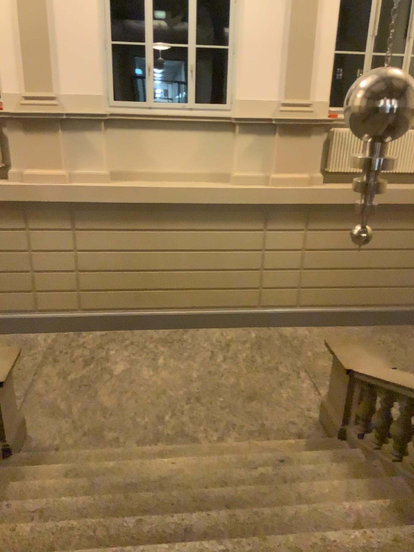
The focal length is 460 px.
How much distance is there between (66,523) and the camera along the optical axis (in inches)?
111

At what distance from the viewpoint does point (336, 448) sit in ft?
13.5

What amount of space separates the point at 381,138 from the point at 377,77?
48 cm

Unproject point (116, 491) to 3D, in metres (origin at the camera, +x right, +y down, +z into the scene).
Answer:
(-0.64, 1.59, 3.27)

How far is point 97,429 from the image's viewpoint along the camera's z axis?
15.4 feet

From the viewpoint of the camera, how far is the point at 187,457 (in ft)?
12.9

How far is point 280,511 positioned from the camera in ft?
9.53

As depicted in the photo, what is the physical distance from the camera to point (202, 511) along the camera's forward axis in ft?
9.71

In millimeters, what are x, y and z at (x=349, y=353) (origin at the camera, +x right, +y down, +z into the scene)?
(1370, 801, 4363)

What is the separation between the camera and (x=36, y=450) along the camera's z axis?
4.13 meters

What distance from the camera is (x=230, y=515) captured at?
9.47 ft

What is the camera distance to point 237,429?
15.4 feet

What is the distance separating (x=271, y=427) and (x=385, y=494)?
1.67 m

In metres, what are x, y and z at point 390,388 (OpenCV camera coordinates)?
(1.50, 0.96, 3.71)
